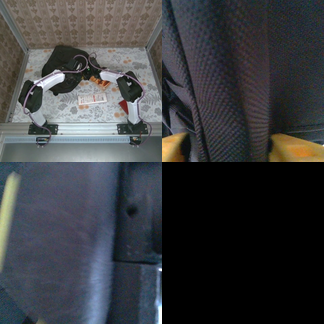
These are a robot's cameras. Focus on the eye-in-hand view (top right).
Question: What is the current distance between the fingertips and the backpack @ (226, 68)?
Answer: 5.8 centimeters

